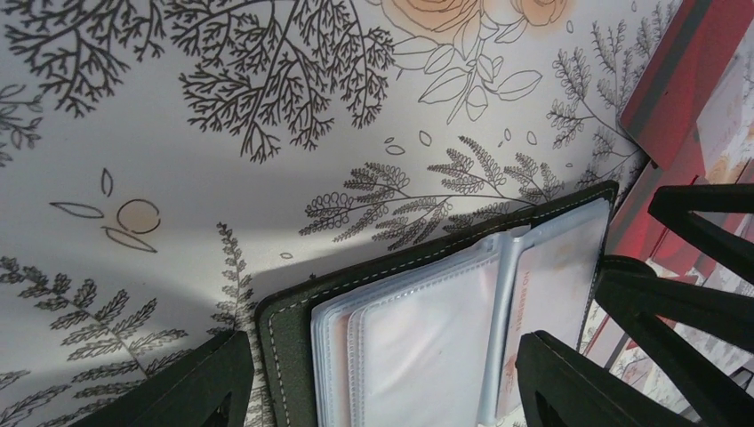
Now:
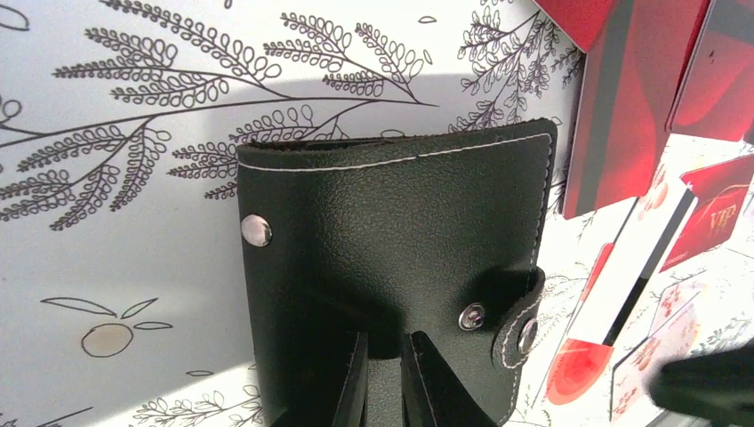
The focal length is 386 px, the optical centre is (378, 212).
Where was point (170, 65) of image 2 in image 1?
[467, 171]
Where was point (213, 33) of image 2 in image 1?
[489, 158]
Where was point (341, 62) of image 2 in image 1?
[529, 181]
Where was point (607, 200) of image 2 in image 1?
hidden
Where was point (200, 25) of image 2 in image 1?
[486, 153]
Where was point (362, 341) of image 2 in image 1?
moved
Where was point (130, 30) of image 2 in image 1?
[461, 151]
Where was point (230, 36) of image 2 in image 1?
[494, 161]
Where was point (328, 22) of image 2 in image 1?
[532, 160]
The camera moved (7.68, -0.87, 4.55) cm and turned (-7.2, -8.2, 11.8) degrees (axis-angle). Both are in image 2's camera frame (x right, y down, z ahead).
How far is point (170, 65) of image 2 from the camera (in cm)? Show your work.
Match in image 1: (467, 171)
Lens distortion: small
Without the rotation = (467, 171) rotated by (7.2, 8.2, -11.8) degrees = (514, 94)
Parallax in x = 514 - 170 = 344 px
Pixels from centre = 514 - 378 = 136 px
Depth = (focal length × move right - pixels from centre × move ahead) / parallax = (386 × 7.68 - 136 × 4.55) / 344 = (2964.48 - 618.8) / 344 = 2345.68 / 344 = 6.8 cm
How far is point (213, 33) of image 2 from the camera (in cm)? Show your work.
Match in image 1: (489, 158)
Lens distortion: small
Without the rotation = (489, 158) rotated by (7.2, 8.2, -11.8) degrees = (536, 74)
Parallax in x = 536 - 213 = 323 px
Pixels from centre = 536 - 378 = 158 px
Depth = (focal length × move right - pixels from centre × move ahead) / parallax = (386 × 7.68 - 158 × 4.55) / 323 = (2964.48 - 718.9) / 323 = 2245.58 / 323 = 7.0 cm
